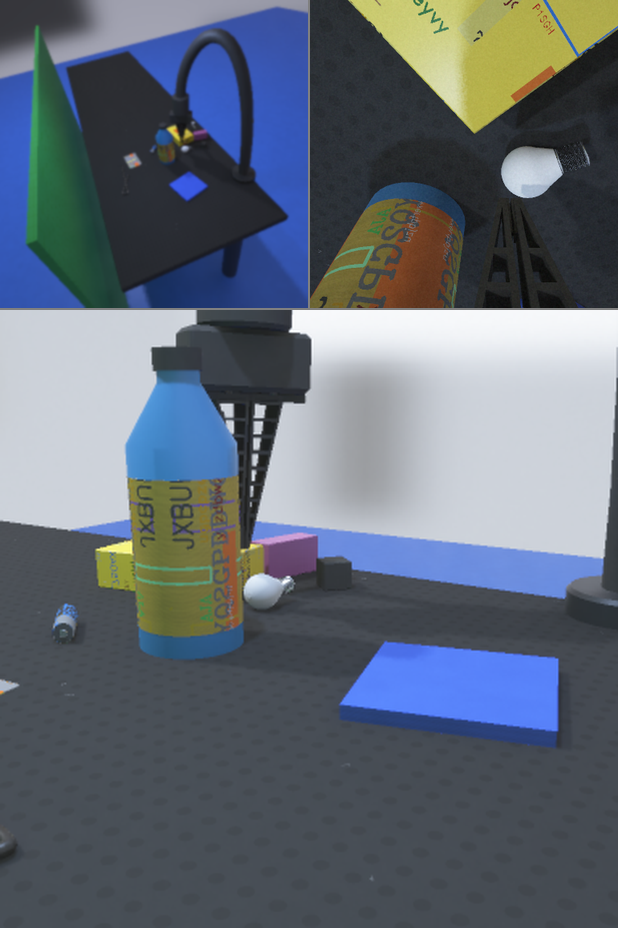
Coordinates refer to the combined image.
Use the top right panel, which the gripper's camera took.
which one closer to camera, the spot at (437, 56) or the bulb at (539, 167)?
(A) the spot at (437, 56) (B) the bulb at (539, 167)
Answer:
(A)
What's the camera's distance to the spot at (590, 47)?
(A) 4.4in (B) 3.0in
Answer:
(B)
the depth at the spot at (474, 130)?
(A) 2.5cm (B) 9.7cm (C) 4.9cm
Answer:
(B)
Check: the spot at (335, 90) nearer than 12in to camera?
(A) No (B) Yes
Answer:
(B)
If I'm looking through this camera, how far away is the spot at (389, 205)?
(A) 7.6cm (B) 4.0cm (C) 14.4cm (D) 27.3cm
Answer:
(C)
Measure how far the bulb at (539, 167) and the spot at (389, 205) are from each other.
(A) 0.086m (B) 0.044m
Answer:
(A)
